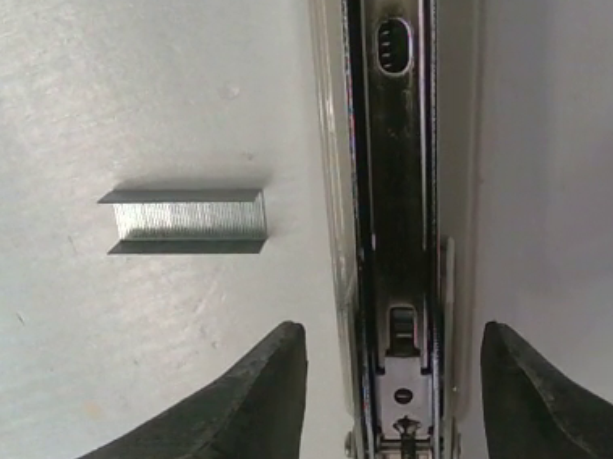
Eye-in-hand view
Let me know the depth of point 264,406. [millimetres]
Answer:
102
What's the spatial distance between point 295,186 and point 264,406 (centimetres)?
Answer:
6.6
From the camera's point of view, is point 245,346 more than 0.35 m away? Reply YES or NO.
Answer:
NO.
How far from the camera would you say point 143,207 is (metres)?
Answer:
0.165
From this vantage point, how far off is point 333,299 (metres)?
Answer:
0.166
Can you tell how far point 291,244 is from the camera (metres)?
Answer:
0.163
